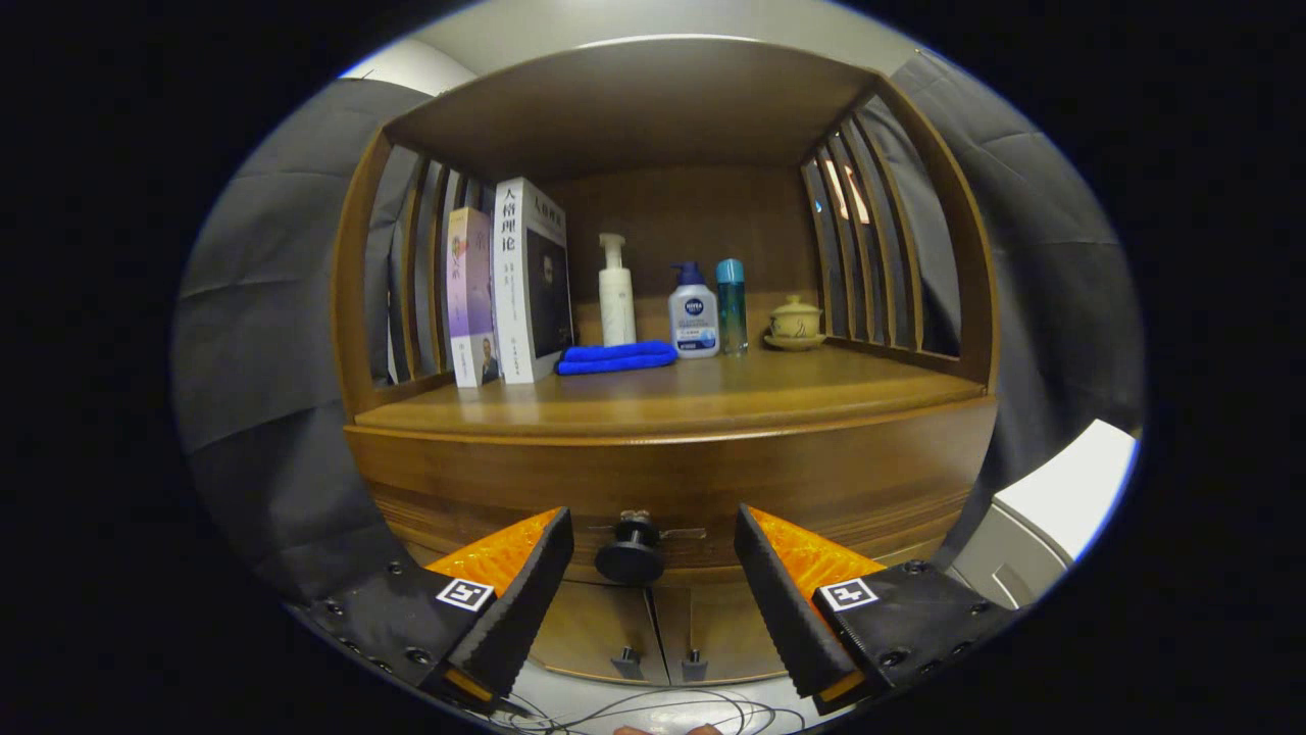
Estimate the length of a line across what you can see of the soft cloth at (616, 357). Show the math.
Actual size ≈ 13.2 cm
Edges: (559, 362), (675, 352)
Size in the image = √((675 − 559)² + (362 − 352)²) = 116 px
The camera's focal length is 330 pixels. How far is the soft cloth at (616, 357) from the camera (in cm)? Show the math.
Depth = focal length × actual size / size in the image = 330 × 13.2 / 116 = 37.6 cm
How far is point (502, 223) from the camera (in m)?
0.304
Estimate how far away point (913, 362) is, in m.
0.266
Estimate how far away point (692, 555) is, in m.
0.194
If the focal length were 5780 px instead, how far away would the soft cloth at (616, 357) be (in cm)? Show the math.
Depth = focal length × actual size / size in the image = 5780 × 13.2 / 116 = 657.7 cm
